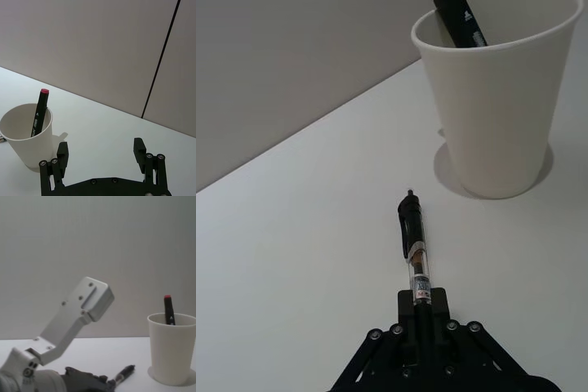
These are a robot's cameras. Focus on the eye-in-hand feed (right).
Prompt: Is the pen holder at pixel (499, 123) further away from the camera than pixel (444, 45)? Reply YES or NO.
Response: NO

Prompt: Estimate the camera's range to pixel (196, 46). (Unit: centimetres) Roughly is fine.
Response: Roughly 28 cm from the viewpoint.

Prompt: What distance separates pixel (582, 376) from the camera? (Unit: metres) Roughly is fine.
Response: Estimated at 0.14 m.

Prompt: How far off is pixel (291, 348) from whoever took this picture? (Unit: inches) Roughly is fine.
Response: Around 7 in.

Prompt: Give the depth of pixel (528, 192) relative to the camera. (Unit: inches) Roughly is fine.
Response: That's 9 in.

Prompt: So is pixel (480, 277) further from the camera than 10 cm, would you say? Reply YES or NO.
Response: YES

